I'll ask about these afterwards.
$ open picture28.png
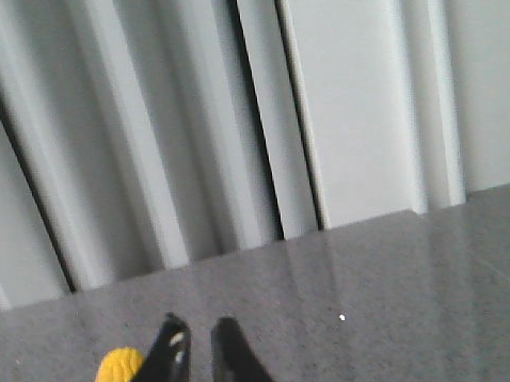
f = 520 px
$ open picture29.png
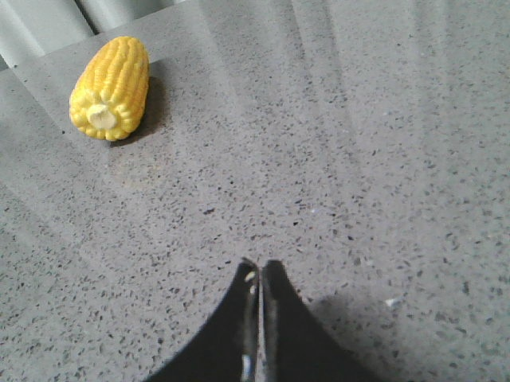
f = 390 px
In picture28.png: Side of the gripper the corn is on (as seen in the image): left
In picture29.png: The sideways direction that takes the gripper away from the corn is right.
